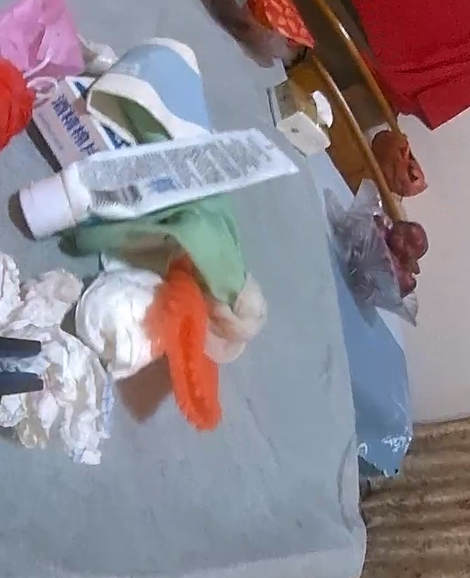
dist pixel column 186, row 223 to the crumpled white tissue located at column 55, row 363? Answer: I'd say 95 mm.
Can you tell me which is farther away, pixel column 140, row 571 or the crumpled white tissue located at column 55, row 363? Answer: Pixel column 140, row 571, I'd say.
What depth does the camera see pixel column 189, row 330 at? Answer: I'd say 190 mm.
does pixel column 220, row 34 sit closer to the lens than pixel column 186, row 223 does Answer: No.
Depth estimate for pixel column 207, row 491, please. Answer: Its depth is about 236 mm.
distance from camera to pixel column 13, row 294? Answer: 142 mm or so.
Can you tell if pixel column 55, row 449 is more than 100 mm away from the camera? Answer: Yes.
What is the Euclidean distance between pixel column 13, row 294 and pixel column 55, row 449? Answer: Looks like 70 mm.
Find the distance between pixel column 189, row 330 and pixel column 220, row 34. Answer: Looks like 632 mm.
